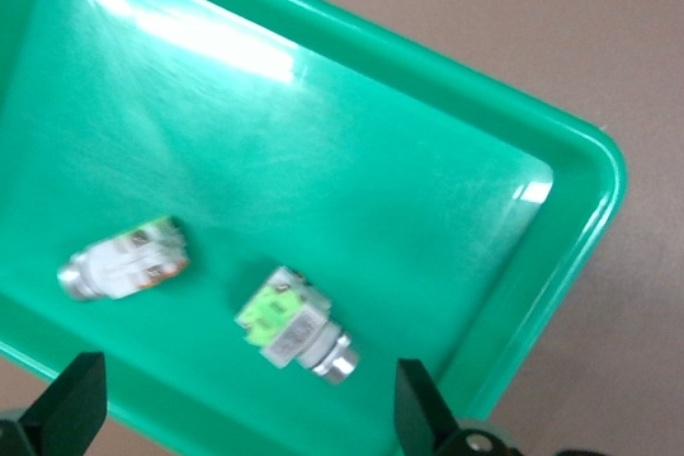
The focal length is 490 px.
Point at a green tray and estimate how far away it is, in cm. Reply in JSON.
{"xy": [480, 106], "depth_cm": 23.5}
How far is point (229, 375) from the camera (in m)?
0.29
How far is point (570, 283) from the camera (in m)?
0.23
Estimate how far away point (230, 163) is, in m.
0.27
